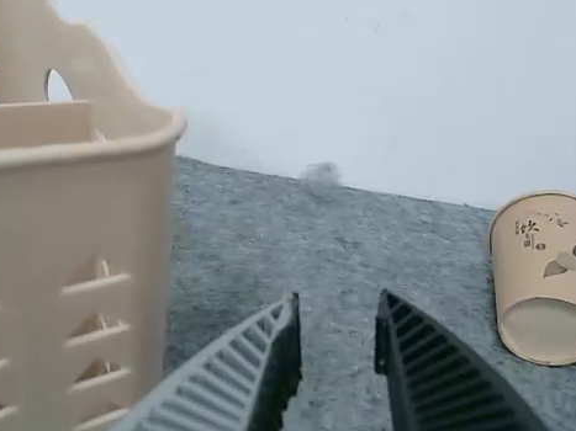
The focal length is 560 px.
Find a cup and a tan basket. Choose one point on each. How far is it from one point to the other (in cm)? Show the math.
Cup: pixel (545, 313), depth ≈ 26.1 cm
Tan basket: pixel (68, 177), depth ≈ 10.8 cm
Offset in the image plane ≈ 15.5 cm
Depth offset = 26.1 − 10.8 = 15.3 cm
Straight-line distance = √(offset in the image plane² + depth offset²) = √(15.5² + 15.3²) = 21.8 cm
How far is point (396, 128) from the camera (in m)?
0.374
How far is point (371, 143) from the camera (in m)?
0.378
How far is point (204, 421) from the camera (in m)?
0.088
